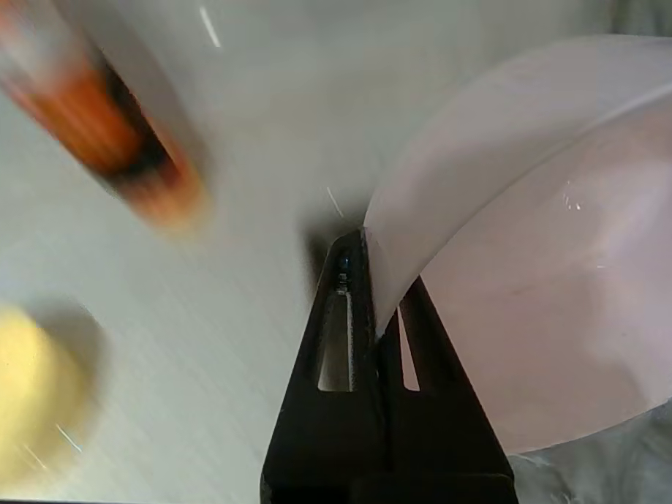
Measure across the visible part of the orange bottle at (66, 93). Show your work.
True span ≈ 4.9 cm
Edge pixels: (39, 123), (101, 56)
Span in pixels = √((101 - 39)² + (123 - 56)²) = 91 px
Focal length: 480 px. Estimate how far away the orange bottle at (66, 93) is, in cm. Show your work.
Depth = focal length · true span / span in pixels = 480 · 4.9 / 91 = 25.8 cm
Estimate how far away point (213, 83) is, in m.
0.386
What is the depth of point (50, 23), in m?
0.228
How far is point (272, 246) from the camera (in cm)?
32.8
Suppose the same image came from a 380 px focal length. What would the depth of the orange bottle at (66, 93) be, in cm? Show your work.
Depth = focal length · true span / span in pixels = 380 · 4.9 / 91 = 20.5 cm
